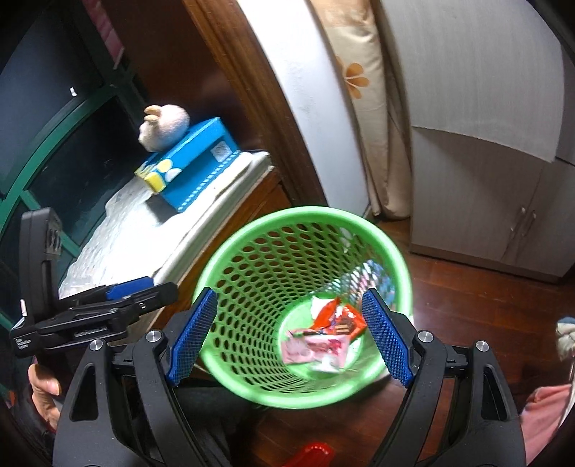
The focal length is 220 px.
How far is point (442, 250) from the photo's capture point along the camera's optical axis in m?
0.622

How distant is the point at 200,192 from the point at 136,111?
0.776 meters

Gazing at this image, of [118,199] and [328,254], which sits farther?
[118,199]

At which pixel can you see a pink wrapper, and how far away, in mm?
(316, 348), 379 mm

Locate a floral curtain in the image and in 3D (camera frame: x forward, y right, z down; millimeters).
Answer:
(359,90), at (453, 176, -355)

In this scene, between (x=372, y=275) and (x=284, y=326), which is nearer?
(x=372, y=275)

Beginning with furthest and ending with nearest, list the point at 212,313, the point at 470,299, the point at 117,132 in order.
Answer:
the point at 117,132, the point at 470,299, the point at 212,313

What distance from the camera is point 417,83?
300 millimetres

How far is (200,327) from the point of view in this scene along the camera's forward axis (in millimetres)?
91

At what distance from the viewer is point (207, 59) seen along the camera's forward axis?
0.249m

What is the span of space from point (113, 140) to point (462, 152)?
1.194 metres

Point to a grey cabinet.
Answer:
[485, 180]

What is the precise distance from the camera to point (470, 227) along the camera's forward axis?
481mm

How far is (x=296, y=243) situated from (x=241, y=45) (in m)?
0.342

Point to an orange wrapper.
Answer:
(341, 318)

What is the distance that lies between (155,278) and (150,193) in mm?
361

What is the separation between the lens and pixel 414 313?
59.8cm

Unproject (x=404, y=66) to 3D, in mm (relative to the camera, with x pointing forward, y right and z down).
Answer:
(288, 217, -313)

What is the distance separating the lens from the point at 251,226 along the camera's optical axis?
332 mm

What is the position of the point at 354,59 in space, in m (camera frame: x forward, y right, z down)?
(0.389, 0.154, -0.408)

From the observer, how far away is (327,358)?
37.0 cm
